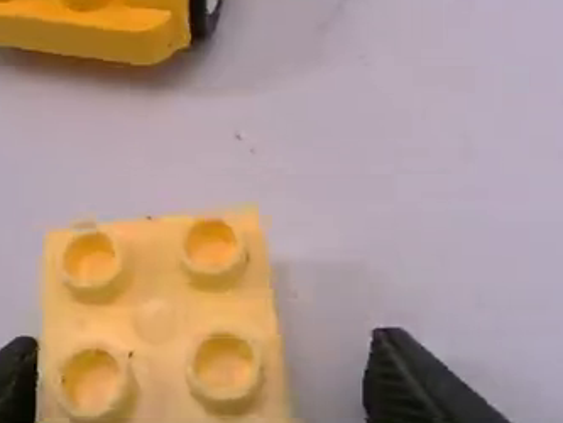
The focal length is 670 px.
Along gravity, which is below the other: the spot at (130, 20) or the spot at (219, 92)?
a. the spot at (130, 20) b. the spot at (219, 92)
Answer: b
